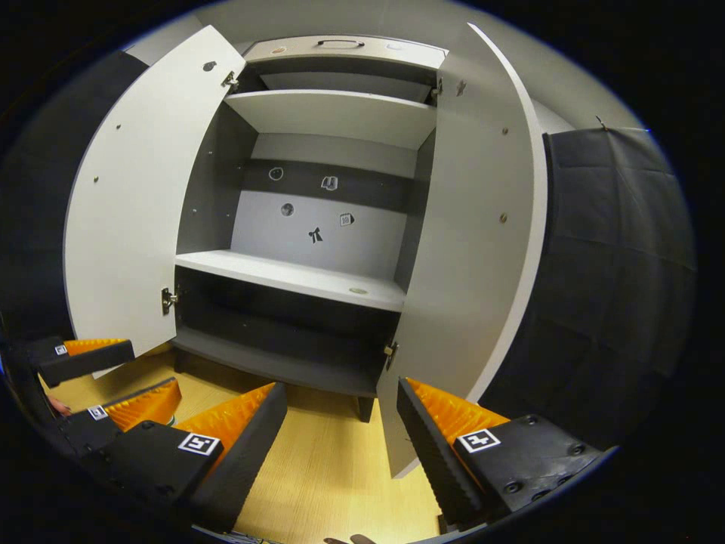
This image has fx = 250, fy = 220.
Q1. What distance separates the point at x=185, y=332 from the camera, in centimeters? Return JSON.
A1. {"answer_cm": 44.7}

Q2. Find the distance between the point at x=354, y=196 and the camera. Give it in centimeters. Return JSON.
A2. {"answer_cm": 61.1}

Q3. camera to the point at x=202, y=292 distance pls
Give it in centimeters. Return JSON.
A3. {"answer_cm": 51.9}

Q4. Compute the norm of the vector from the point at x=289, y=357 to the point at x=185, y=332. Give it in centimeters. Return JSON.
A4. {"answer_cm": 26.7}

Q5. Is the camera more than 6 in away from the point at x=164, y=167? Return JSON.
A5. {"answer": true}

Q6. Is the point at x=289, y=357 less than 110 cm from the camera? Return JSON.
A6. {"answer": true}

